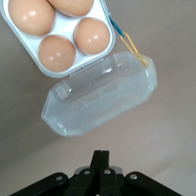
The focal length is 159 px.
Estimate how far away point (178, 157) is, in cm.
40.8
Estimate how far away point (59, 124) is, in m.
0.126
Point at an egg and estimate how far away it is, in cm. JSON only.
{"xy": [91, 35], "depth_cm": 16.9}
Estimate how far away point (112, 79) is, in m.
0.229
